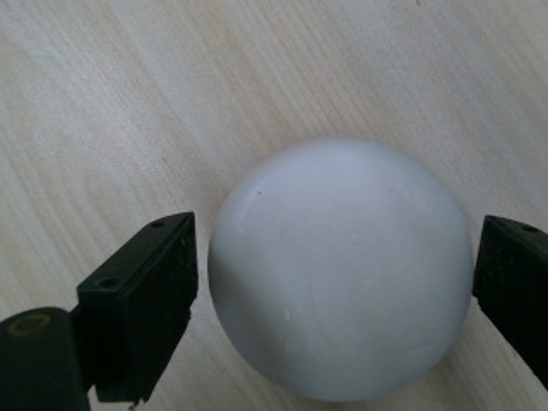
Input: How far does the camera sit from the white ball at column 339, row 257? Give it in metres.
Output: 0.085 m
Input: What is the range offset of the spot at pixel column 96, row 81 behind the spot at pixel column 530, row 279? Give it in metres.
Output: 0.051 m
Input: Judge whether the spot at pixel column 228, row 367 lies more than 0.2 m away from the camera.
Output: No
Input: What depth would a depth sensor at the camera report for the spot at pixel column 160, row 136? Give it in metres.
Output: 0.123 m
